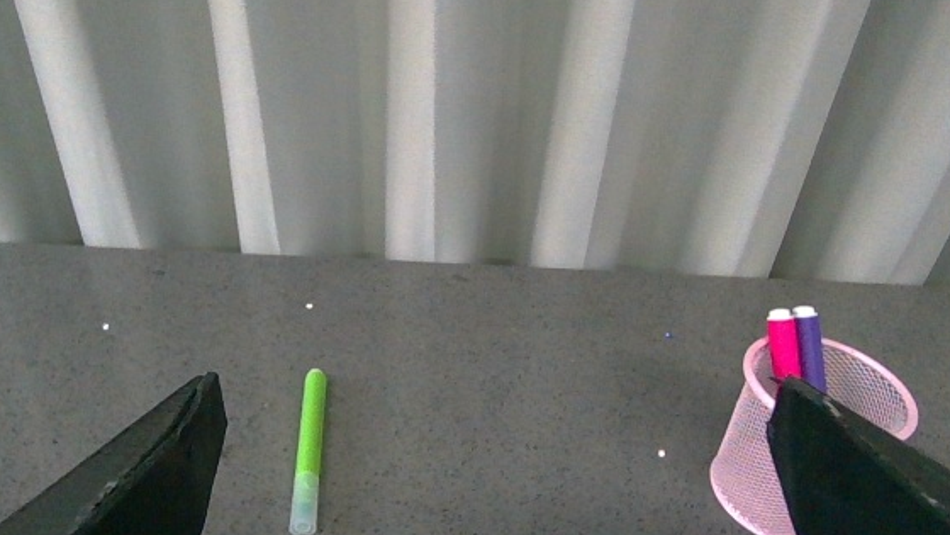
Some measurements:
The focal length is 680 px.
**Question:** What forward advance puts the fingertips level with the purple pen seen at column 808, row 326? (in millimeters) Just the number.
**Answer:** 226

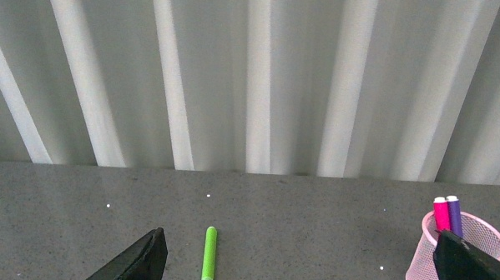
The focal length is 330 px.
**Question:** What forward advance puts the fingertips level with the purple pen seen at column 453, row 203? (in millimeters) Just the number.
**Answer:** 230

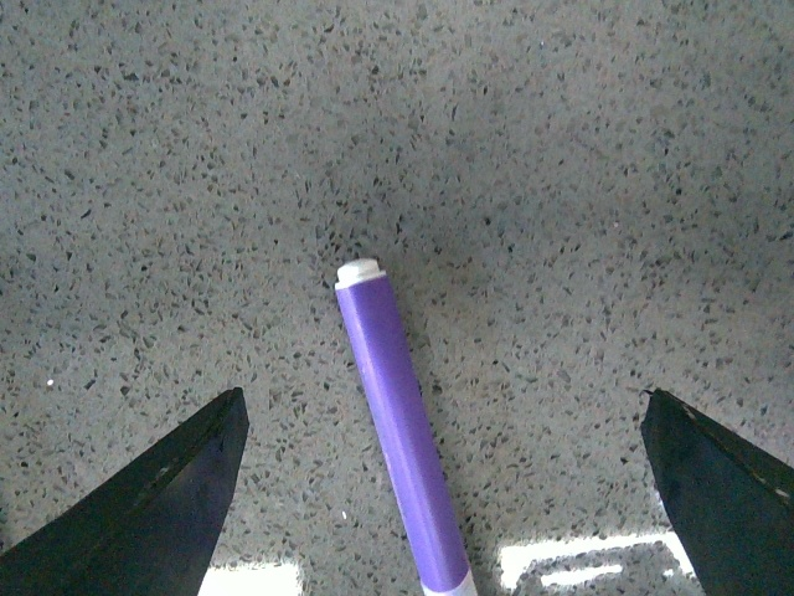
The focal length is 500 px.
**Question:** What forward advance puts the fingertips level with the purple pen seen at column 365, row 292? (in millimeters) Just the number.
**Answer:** 42

